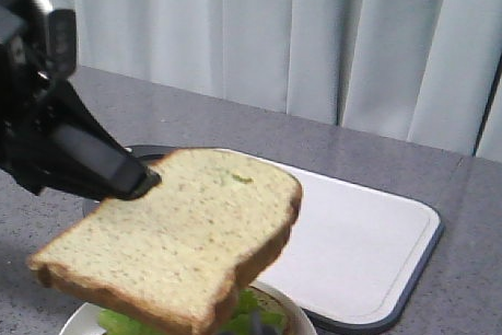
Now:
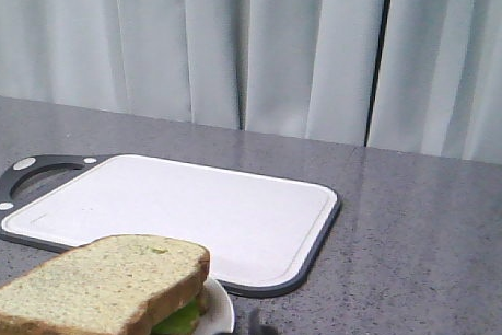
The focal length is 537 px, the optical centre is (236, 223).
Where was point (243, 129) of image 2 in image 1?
[339, 125]
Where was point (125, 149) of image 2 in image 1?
[217, 141]
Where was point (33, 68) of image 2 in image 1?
[133, 45]
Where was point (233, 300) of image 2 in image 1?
[320, 334]
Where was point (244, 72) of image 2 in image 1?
[348, 65]
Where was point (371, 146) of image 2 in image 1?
[480, 156]
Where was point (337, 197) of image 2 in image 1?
[439, 219]
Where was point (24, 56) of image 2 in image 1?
[125, 32]
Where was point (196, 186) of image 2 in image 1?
hidden
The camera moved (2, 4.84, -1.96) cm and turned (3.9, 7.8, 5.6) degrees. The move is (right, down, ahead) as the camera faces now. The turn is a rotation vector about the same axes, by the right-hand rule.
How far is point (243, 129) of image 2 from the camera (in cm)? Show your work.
Same point in image 1: (339, 125)
Lens distortion: small
With the camera's turn undone = (339, 125) rotated by (-3.9, -7.8, -5.6) degrees = (256, 158)
Parallax in y = 158 - 129 = 29 px
Pixels from centre = 158 - 223 = -65 px
Depth = (focal length · move down - pixels from centre · move ahead) / parallax = (537 · 4.84 - (-65) · (-1.96)) / 29 = (2599.08 - 127.4) / 29 = 2471.68 / 29 = 85.2 cm
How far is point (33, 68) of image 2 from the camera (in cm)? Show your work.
Same point in image 1: (133, 45)
Lens distortion: small
With the camera's turn undone = (133, 45) rotated by (-3.9, -7.8, -5.6) degrees = (42, 93)
Parallax in y = 93 - 68 = 25 px
Pixels from centre = 93 - 223 = -130 px
Depth = (focal length · move down - pixels from centre · move ahead) / parallax = (537 · 4.84 - (-130) · (-1.96)) / 25 = (2599.08 - 254.8) / 25 = 2344.28 / 25 = 93.8 cm
